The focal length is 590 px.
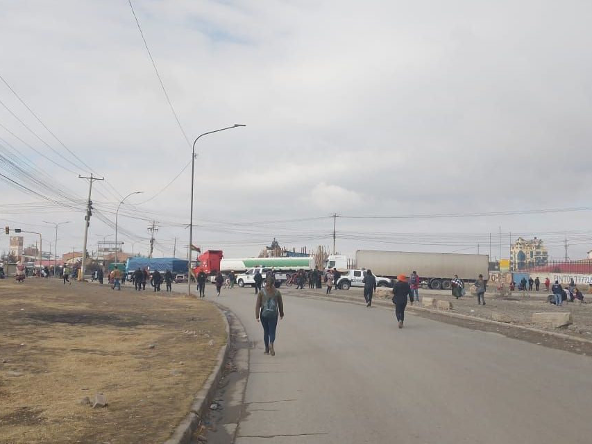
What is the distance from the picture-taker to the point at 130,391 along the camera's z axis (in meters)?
7.83

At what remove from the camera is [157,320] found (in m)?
19.3

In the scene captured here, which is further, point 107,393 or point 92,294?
point 92,294

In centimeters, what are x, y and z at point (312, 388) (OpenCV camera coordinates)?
(25, 245, 864)

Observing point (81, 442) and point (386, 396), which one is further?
point (386, 396)

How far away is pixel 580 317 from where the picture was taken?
24.4 metres

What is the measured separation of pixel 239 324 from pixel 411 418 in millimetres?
13650

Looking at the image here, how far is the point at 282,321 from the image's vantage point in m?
19.7

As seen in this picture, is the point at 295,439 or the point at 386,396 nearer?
the point at 295,439

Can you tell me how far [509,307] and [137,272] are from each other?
83.2ft

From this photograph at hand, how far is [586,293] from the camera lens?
56.4 metres

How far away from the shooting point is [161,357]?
11.0 metres

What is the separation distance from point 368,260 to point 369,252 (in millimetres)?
989

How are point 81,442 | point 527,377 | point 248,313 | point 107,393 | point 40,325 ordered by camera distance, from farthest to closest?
point 248,313 → point 40,325 → point 527,377 → point 107,393 → point 81,442

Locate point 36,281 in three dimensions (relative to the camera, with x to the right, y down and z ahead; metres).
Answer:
(-22.31, 5.12, 51.23)

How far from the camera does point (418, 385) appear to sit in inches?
342

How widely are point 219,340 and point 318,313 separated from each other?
32.2 ft

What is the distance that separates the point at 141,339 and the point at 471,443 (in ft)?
32.1

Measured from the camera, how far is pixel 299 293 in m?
42.6

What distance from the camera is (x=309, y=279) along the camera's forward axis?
5392 cm

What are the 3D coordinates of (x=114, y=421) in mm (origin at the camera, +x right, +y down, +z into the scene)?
(-1911, 2101, 6240)

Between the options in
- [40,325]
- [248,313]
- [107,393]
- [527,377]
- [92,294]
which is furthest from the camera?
[92,294]

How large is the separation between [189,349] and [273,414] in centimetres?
537
